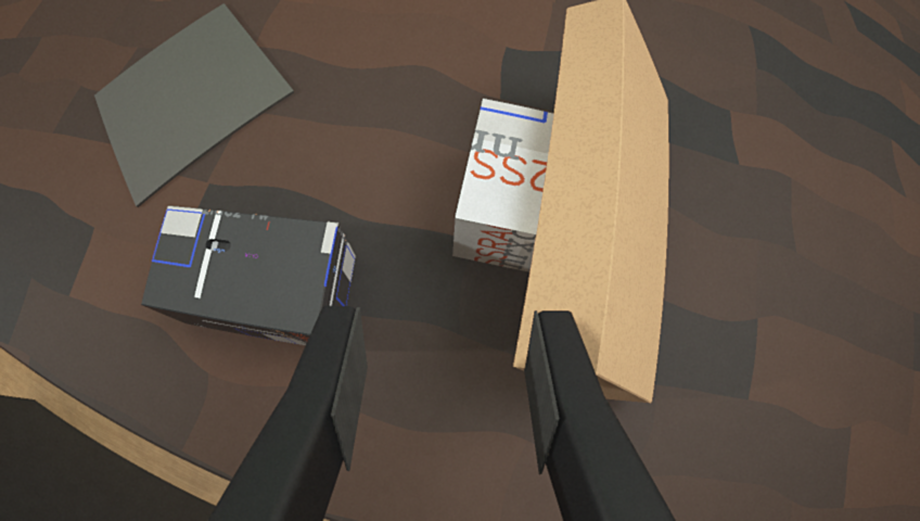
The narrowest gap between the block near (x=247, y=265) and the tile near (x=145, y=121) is 45 millimetres.
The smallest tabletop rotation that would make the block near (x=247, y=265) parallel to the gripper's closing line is 6°.
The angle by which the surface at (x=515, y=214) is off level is 0°.
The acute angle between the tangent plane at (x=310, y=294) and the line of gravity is 90°.
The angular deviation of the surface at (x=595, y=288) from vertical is 53°.
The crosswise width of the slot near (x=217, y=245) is 5 millimetres.
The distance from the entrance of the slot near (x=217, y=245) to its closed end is 4 millimetres.
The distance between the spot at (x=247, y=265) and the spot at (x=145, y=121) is 151 millimetres.
